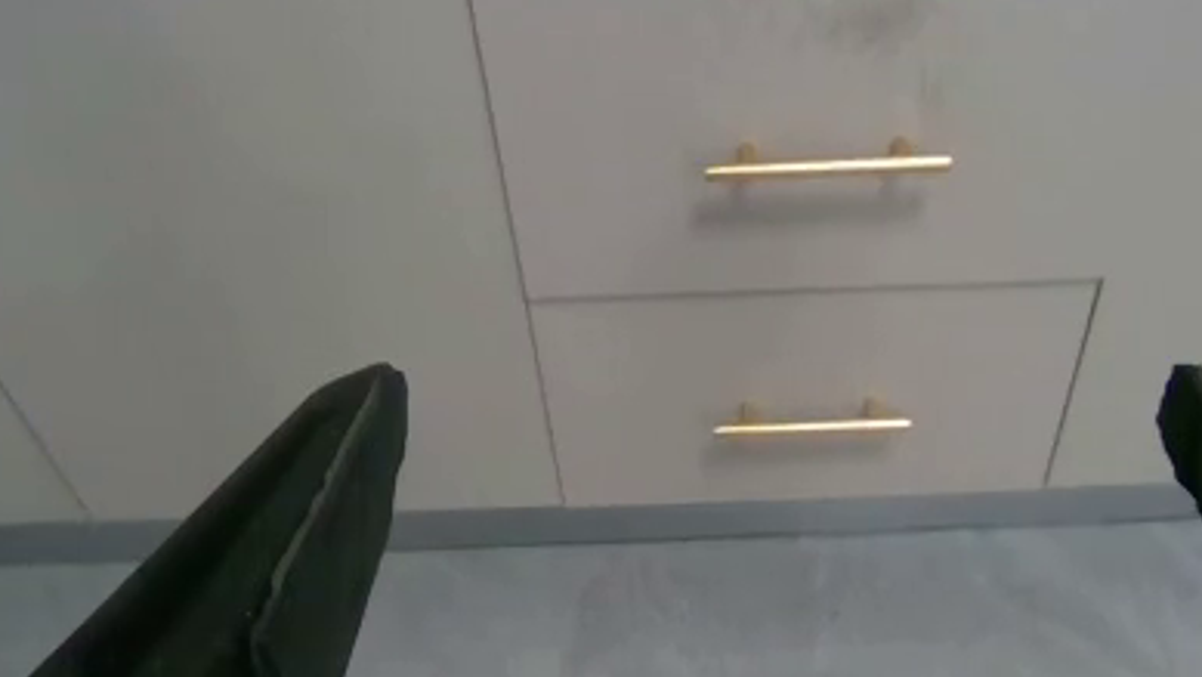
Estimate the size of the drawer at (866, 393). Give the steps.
True size: about 38.7 cm
Opposite edges: (551, 405), (1066, 386)
Apparent size = sqrt((1066 - 551)^2 + (405 - 386)^2) = 515 px
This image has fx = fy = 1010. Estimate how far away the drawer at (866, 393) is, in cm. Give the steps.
Depth = focal length * true size / apparent size = 1010 * 38.7 / 515 = 75.9 cm
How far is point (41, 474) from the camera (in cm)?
80.1
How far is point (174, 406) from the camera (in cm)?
75.5
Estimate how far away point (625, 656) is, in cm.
85.1
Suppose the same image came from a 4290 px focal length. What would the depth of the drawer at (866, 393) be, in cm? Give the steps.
Depth = focal length * true size / apparent size = 4290 * 38.7 / 515 = 322.4 cm
